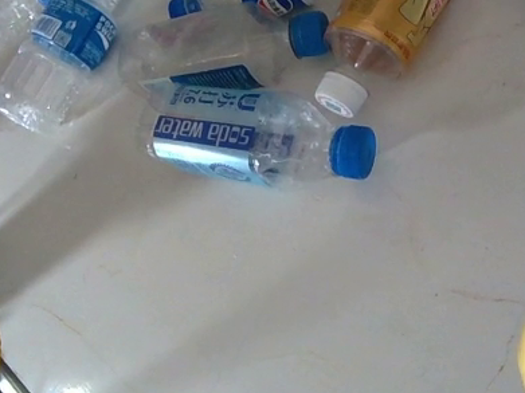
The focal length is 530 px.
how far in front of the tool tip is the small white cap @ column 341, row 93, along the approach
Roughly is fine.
Something like 24 cm.
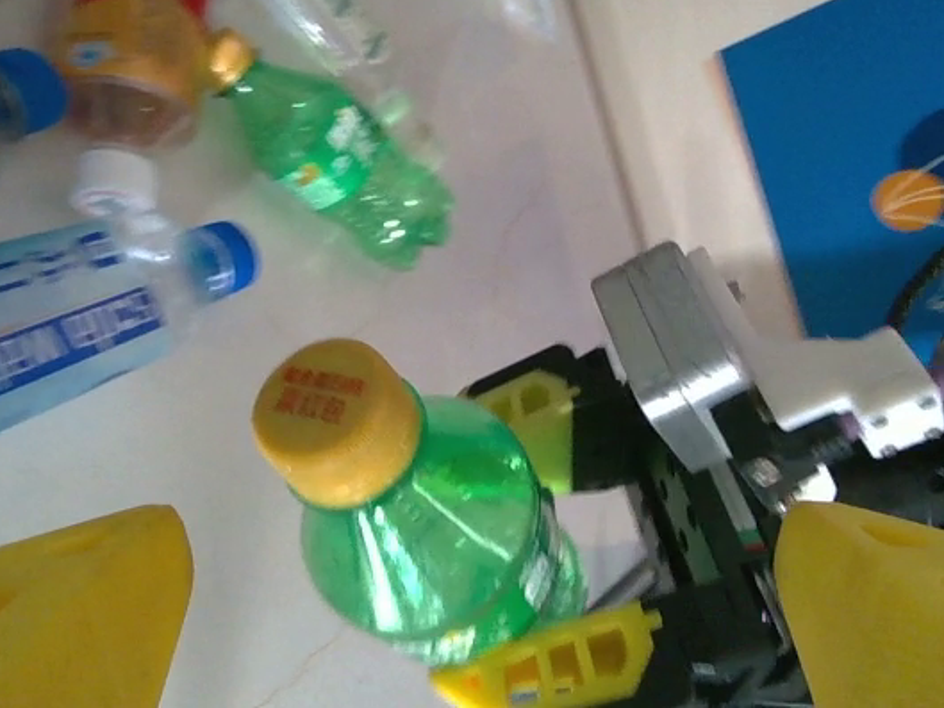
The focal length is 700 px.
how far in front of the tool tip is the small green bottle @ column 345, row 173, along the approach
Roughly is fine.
Something like 28 cm.
